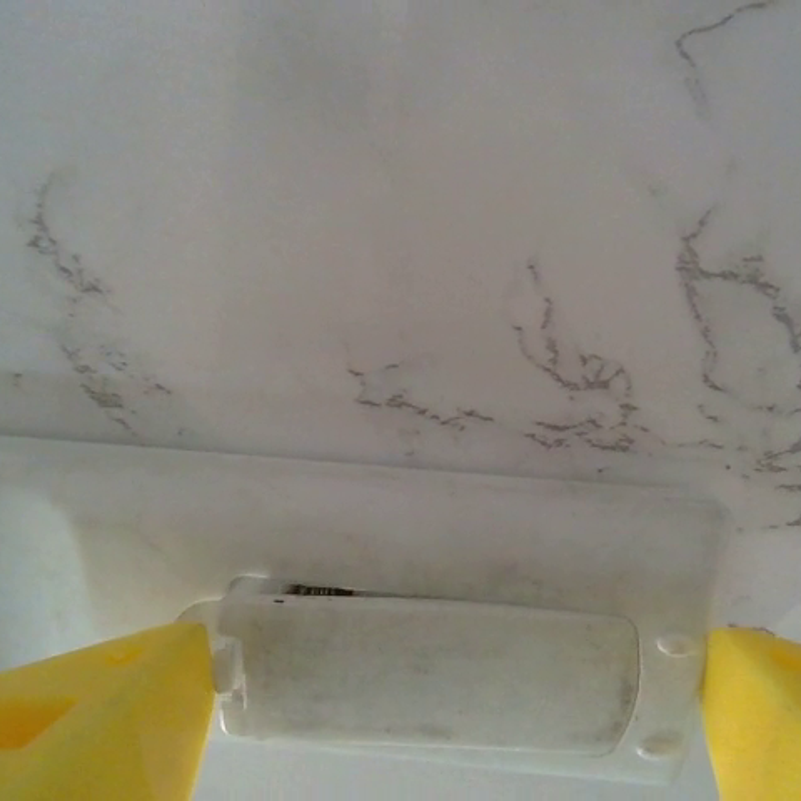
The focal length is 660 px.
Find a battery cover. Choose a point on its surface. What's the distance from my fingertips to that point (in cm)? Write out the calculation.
Where the fingertips would meet: at (456, 659), depth ≈ 9.3 cm
Battery cover: at (428, 668), depth ≈ 9.4 cm
Forward = object depth - fingertip depth = 9.4 - 9.3 = 0.1 cm
Right of the fingertips ≈ -0.4 cm
Down from the fingertips ≈ 0.2 cm
Straight-line distance = √(forward² + right² + down²) = √(0.1² + (-0.4)² + 0.2²) = 0.5 cm
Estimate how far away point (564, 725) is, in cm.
9.5
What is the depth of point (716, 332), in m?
0.103
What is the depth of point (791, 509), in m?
0.112
